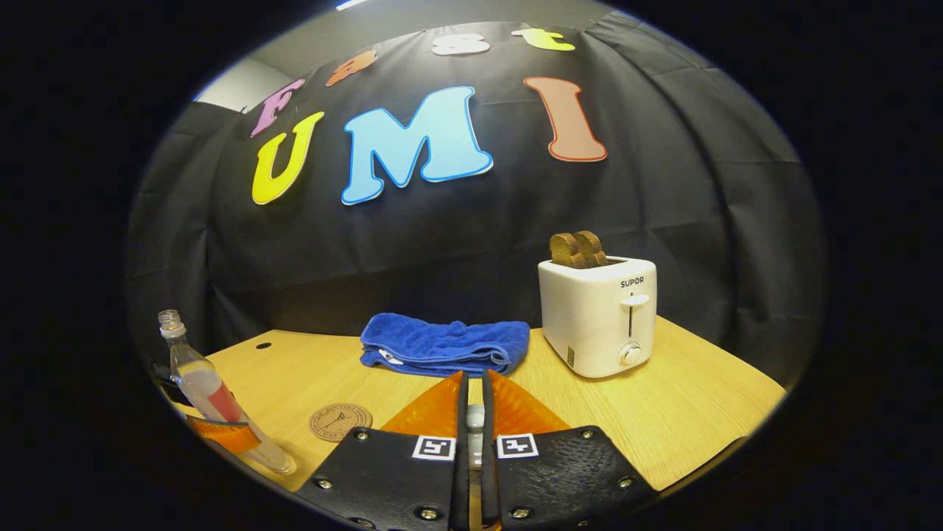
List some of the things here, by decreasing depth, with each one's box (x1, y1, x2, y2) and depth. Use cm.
blue letter: [342, 86, 493, 205], 41.7 cm
blue towel: [360, 313, 530, 378], 40.6 cm
white toaster: [538, 256, 656, 378], 23.8 cm
round brown coaster: [309, 403, 372, 442], 19.3 cm

